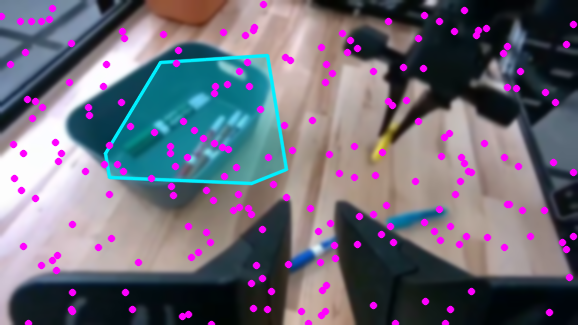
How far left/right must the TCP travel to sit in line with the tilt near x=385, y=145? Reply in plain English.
11.1 centimetres to the right, approximately.

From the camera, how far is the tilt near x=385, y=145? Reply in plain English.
Estimated at 37.8 centimetres.

